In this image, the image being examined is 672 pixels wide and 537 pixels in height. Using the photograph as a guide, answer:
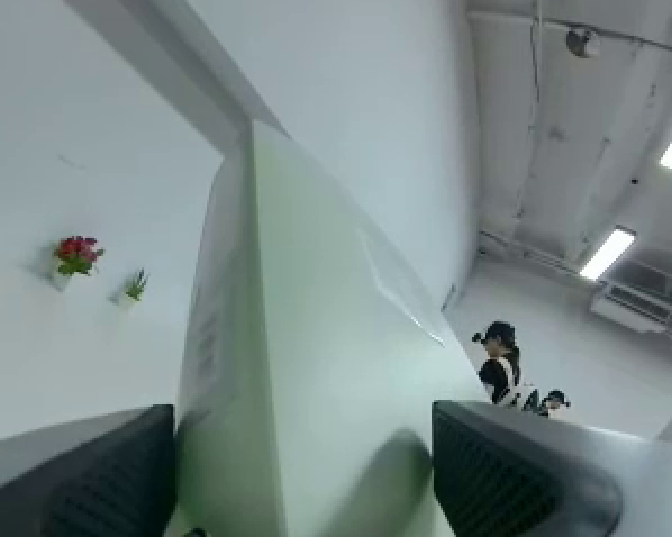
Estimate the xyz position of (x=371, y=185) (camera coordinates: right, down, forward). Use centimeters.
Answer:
(18.2, -41.5, 165.8)

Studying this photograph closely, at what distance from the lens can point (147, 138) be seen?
845 millimetres

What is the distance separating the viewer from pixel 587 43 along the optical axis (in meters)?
1.464

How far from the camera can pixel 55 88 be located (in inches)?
23.37

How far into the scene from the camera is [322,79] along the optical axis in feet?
3.608

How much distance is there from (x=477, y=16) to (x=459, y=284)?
11.680ft

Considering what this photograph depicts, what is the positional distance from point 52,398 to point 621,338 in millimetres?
6165

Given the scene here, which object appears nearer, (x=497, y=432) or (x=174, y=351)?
(x=497, y=432)

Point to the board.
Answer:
(295, 419)

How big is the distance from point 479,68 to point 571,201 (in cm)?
198.0

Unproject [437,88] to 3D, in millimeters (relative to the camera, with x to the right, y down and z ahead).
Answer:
(633, -1096, 1884)

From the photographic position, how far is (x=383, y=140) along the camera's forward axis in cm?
159.1

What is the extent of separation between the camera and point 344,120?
1.292 m

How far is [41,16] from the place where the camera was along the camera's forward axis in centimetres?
49.1

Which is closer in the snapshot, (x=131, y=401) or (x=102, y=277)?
(x=102, y=277)

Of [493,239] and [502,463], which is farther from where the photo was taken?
[493,239]

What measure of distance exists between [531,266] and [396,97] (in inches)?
170.86

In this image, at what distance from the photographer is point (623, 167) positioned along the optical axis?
2582mm
